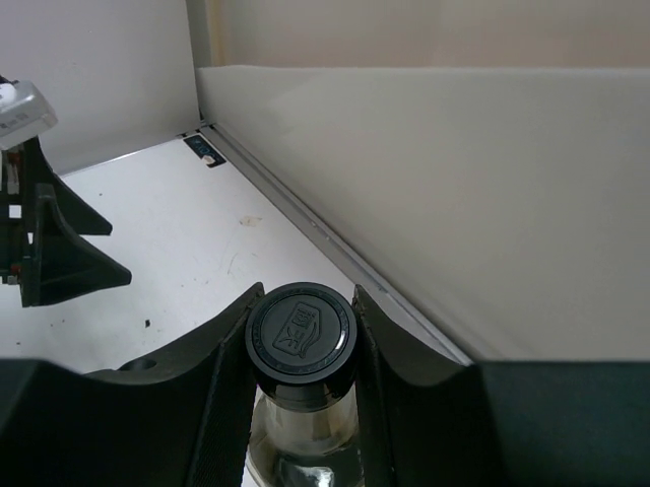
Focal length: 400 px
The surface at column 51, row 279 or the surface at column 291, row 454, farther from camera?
surface at column 51, row 279

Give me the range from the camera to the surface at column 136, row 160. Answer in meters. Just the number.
0.703

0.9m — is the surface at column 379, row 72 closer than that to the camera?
Yes.

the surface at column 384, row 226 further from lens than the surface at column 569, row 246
Yes.

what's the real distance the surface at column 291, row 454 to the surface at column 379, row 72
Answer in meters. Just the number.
0.371

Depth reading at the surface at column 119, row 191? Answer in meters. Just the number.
0.644

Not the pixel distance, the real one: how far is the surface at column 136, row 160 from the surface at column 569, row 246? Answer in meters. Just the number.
0.673

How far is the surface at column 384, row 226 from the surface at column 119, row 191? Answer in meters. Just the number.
0.435

